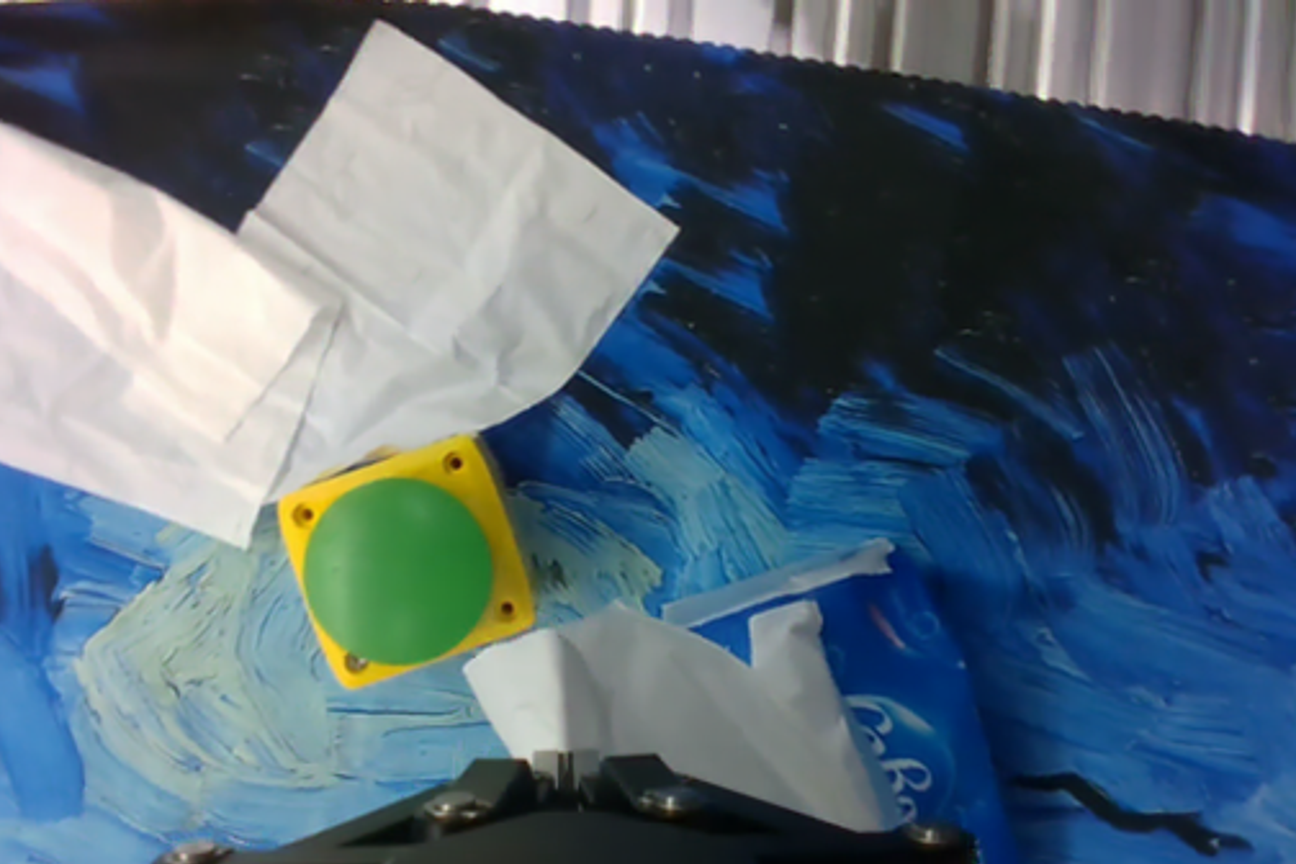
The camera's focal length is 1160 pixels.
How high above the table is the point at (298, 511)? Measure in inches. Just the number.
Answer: 2.4
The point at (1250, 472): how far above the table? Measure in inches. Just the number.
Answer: 0.0
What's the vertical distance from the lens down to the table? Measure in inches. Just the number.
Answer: 17.8
